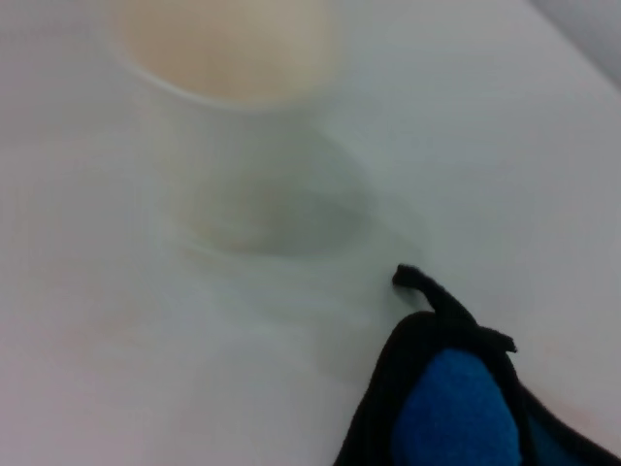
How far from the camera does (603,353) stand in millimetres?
227

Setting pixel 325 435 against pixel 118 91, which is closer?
pixel 325 435

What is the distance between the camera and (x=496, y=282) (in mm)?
237

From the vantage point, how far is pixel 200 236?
22.3 cm

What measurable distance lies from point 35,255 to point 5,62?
4.05 inches

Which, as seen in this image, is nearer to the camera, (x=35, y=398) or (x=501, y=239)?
(x=35, y=398)

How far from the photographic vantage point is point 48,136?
23.8cm

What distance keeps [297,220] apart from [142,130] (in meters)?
0.077

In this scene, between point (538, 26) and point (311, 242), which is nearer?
point (311, 242)

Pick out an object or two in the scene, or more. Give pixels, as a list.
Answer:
- rag (455, 409)

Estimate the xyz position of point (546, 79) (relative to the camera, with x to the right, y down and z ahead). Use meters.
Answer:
(0.126, -0.085, 0.325)

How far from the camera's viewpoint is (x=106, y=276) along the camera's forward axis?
0.207 metres

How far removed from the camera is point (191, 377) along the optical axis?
192 millimetres

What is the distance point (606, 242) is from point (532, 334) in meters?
0.068

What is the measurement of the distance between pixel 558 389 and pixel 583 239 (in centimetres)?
7.7

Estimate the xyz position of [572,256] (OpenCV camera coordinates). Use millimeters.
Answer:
(109, 10, 253)

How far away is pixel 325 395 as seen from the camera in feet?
0.644

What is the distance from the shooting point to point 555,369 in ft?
0.718
